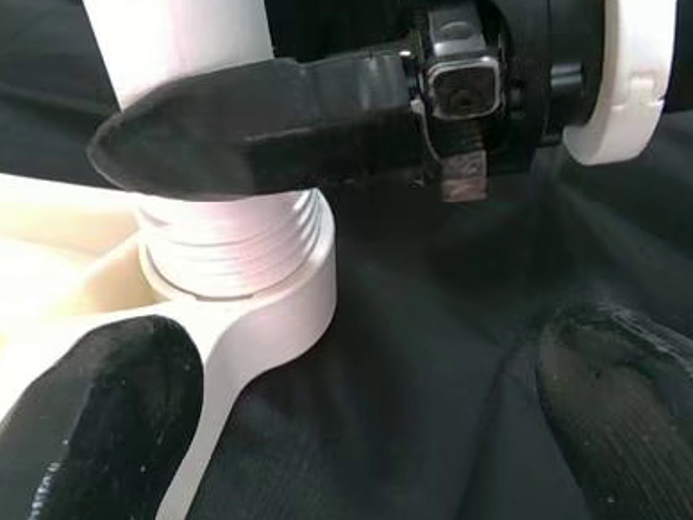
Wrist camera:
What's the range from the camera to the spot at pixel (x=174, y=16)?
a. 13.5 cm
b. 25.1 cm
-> a.
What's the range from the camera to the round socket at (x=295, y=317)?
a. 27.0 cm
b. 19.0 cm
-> b.
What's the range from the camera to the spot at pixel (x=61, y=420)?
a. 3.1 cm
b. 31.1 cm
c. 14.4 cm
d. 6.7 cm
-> d.
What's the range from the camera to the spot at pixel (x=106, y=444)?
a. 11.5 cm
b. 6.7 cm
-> b.
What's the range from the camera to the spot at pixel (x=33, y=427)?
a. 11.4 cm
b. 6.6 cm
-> b.
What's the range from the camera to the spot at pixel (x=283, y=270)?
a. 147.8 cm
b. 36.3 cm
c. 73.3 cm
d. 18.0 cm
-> d.
